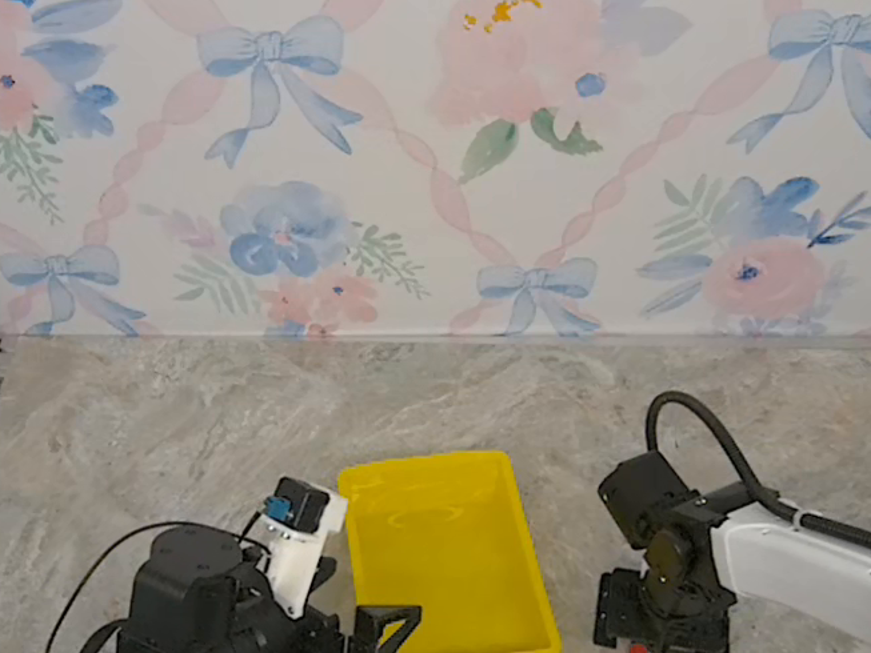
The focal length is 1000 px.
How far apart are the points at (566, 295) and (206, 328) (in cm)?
44.7
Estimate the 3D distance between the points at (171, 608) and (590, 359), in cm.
74.5
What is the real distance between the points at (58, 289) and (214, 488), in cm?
33.7
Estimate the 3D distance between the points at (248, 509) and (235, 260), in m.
0.30
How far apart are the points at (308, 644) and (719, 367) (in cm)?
71.8
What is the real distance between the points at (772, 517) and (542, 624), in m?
0.29
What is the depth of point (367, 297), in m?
1.21
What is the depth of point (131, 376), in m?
1.20
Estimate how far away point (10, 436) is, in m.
1.14
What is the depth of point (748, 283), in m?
1.20
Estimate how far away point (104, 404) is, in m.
1.17
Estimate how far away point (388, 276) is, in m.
1.19
